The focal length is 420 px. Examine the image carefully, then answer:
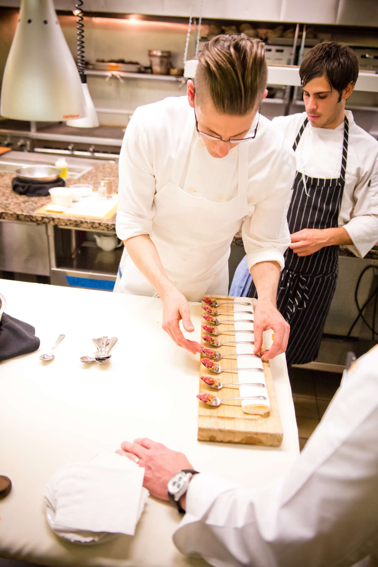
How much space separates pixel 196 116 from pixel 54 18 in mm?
1033

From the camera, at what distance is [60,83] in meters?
1.73

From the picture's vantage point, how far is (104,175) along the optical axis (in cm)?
317

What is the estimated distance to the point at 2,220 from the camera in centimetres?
241

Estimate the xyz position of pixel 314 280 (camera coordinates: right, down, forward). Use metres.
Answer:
(0.60, -0.02, 2.02)

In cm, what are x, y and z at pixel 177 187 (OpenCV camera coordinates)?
(-4, -31, 136)

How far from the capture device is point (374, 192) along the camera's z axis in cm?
190

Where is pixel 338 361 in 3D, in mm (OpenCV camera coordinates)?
(957, 496, 2713)

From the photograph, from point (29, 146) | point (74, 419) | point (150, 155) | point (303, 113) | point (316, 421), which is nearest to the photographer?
point (74, 419)

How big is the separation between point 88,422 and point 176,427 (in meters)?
0.20

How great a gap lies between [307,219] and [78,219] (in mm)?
1187

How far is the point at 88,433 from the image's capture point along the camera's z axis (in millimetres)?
932

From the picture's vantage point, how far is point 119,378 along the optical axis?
3.61 ft

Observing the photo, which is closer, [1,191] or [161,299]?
[161,299]

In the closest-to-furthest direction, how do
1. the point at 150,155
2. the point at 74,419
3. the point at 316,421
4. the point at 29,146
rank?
the point at 74,419
the point at 150,155
the point at 316,421
the point at 29,146

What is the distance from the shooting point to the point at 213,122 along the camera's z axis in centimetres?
107

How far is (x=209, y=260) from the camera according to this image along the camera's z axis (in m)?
1.59

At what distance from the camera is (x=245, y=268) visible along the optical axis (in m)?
1.96

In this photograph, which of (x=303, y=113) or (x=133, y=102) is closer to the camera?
(x=303, y=113)

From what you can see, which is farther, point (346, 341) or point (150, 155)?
point (346, 341)

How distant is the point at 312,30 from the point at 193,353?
4.22 m

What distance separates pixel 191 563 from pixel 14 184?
240 cm

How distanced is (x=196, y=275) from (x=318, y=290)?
2.39 ft
